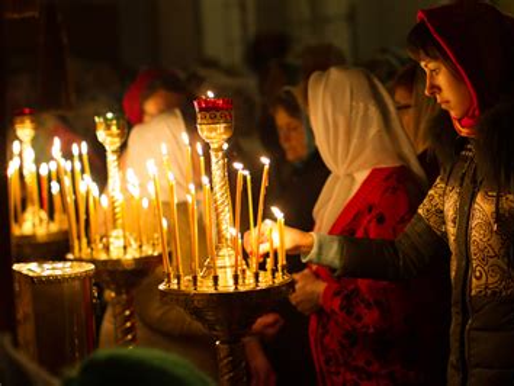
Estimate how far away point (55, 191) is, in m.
5.29
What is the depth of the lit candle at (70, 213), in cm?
477.0
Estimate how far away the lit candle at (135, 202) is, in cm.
478.7
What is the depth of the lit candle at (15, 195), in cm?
523.0
